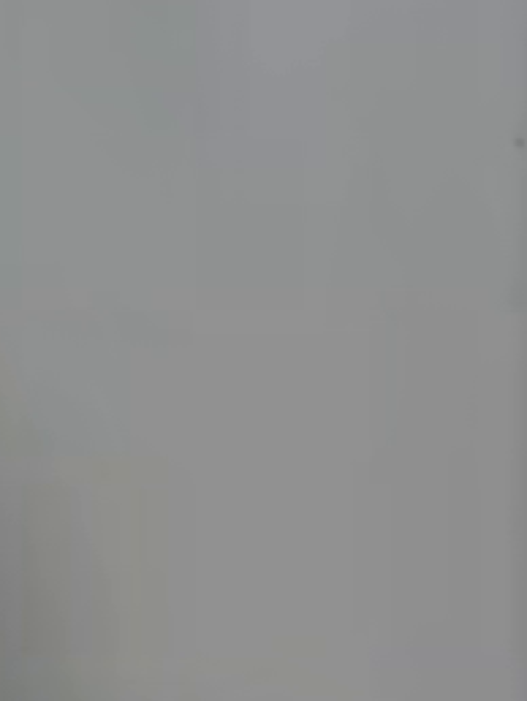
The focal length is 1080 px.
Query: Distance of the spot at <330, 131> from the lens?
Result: 193 mm
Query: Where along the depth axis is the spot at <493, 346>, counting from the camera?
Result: 204 mm
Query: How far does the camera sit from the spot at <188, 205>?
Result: 194 mm
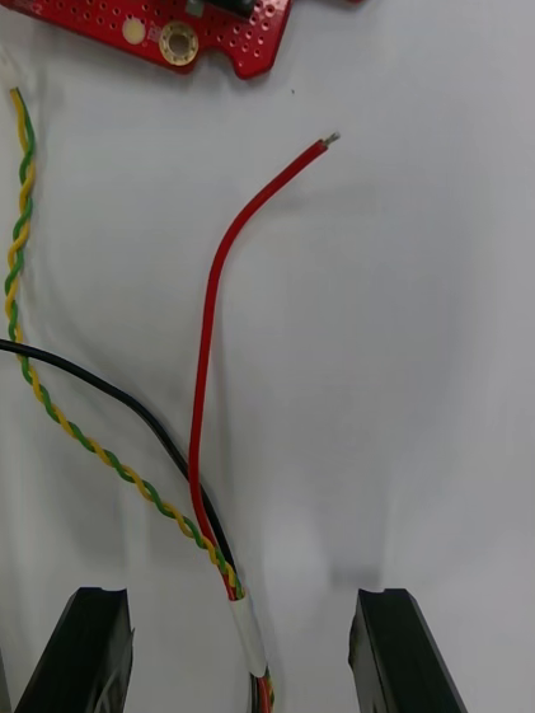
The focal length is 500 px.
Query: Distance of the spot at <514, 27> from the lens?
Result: 81 mm
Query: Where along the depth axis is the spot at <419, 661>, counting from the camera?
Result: 81 mm
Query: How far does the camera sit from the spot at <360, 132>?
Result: 86 mm
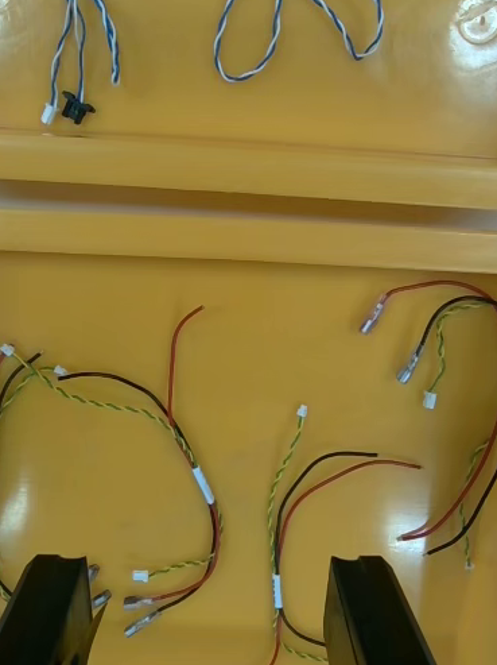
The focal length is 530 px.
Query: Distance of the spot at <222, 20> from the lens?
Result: 220 mm
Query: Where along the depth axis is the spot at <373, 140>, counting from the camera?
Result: 240 mm
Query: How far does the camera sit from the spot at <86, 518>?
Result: 291 mm
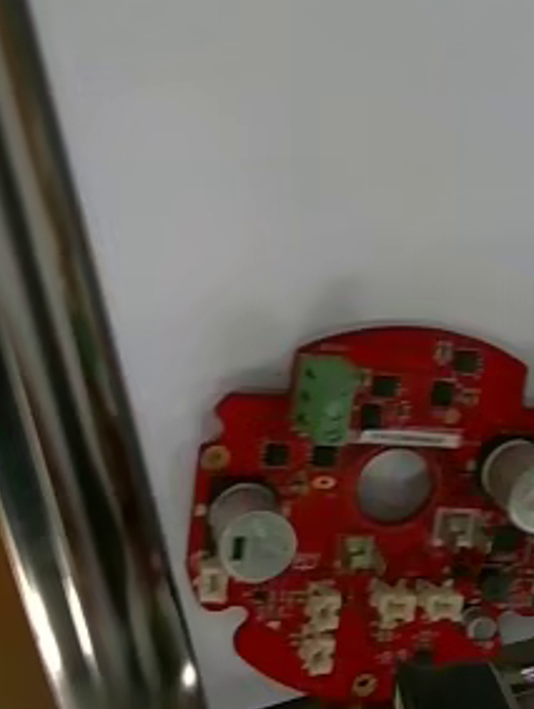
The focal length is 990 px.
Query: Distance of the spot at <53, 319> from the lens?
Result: 201 mm
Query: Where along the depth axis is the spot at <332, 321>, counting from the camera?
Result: 217 mm
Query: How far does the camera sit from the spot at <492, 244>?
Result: 217 mm
